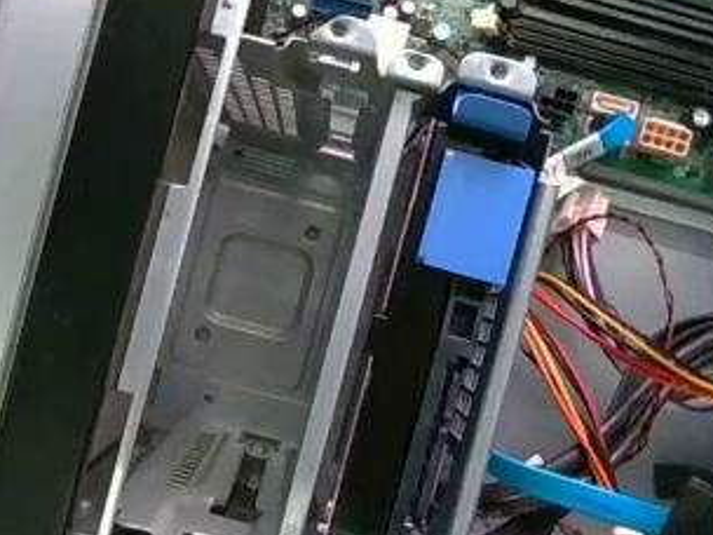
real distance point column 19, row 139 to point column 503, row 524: 23 cm
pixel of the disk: column 406, row 400
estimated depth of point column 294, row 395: 36 cm
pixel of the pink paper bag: not in frame
